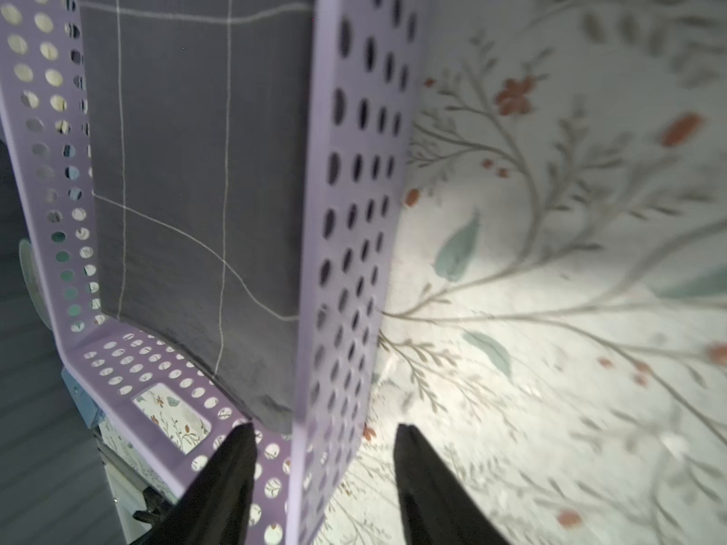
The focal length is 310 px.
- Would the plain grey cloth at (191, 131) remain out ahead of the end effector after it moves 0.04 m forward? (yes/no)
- Yes
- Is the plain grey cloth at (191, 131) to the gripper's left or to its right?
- Left
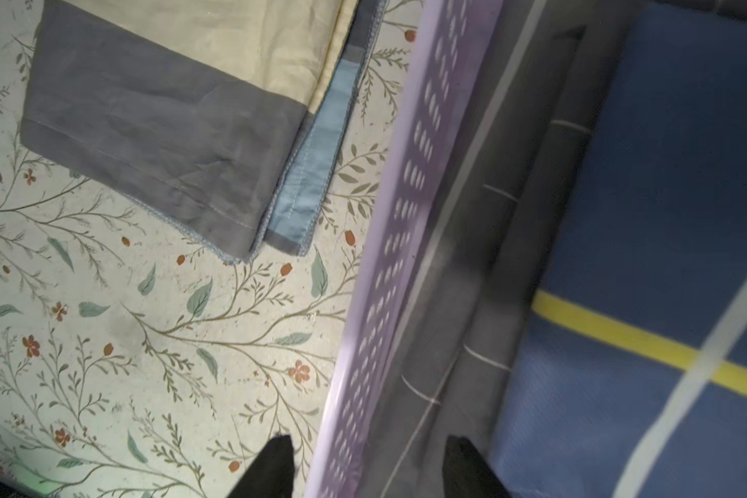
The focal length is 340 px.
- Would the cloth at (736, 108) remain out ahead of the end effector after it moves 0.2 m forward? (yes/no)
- No
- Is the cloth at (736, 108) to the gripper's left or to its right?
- Right
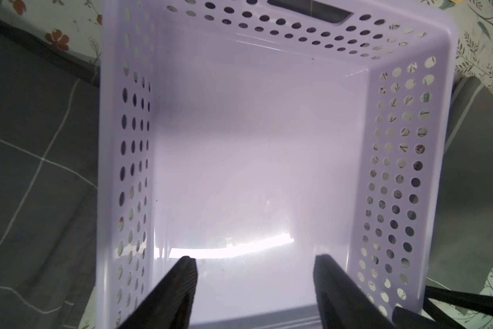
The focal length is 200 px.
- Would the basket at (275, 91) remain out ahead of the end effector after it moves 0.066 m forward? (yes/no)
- Yes
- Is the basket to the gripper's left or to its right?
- Right
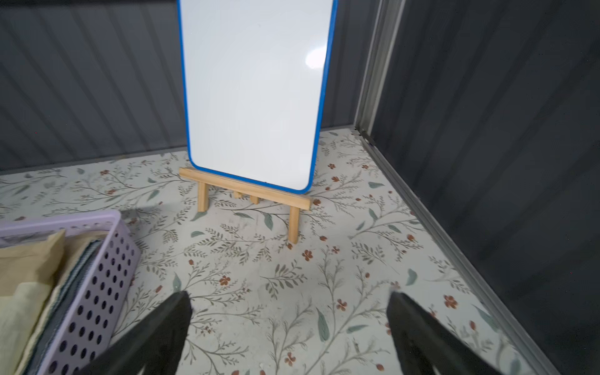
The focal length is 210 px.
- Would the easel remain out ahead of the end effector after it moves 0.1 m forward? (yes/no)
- Yes
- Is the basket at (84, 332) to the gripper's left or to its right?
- Left
